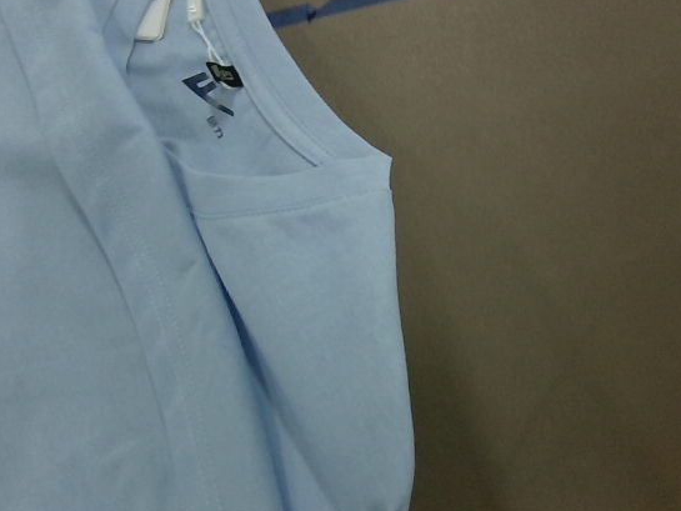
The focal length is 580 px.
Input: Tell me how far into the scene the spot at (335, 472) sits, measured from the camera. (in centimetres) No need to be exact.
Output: 18 cm
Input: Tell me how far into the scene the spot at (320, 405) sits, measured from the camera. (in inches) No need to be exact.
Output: 8 in
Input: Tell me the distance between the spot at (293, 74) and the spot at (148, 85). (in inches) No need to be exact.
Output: 3 in
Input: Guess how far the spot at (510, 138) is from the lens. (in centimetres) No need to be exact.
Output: 27 cm
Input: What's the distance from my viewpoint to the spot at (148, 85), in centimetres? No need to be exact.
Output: 28 cm
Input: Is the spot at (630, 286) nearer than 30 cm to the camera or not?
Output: yep
